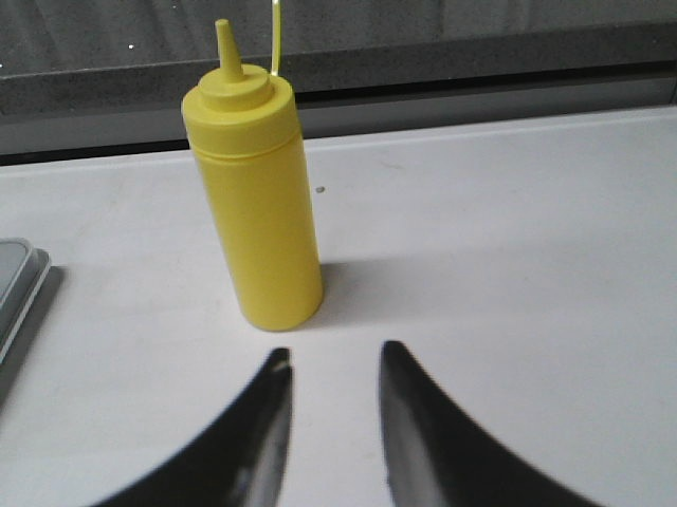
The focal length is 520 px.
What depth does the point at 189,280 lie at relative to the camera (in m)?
0.408

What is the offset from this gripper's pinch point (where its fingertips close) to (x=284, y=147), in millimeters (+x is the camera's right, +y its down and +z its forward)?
(-30, -82, 159)

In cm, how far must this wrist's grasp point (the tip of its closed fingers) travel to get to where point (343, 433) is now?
20.6

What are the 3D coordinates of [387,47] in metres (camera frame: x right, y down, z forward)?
(0.049, -0.179, 0.482)

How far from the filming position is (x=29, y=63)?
51.2cm

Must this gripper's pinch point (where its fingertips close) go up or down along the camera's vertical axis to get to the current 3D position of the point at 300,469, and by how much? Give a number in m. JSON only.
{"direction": "down", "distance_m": 0.096}

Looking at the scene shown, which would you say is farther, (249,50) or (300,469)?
(249,50)

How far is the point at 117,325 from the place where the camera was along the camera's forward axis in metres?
0.379

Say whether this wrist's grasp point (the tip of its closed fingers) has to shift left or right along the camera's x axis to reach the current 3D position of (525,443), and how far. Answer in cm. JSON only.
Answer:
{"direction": "right", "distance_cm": 10.3}

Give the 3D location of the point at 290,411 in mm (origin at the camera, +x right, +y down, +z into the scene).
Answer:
(-9, 35, 108)

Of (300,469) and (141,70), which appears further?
(141,70)

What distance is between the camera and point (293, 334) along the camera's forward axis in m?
0.361

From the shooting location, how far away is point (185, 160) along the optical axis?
536 millimetres

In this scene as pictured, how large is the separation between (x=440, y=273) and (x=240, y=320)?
0.153 m

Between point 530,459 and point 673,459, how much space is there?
7.5 cm

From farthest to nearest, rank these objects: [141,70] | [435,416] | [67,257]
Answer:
1. [141,70]
2. [67,257]
3. [435,416]

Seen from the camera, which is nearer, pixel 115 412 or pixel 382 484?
pixel 382 484

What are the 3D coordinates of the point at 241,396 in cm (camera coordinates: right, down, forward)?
(-1.6, 2.6, 8.9)

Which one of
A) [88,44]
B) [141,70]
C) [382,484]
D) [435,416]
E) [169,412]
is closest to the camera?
[435,416]

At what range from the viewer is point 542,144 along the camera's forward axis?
511mm

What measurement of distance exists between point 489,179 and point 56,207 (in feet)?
1.320

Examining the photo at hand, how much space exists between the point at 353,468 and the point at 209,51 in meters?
0.400

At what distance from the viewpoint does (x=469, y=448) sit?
73 millimetres

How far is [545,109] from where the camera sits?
1.792ft

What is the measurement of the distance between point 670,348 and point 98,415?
0.360 m

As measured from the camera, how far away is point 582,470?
11.02 inches

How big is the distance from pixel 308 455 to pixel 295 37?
15.39 inches
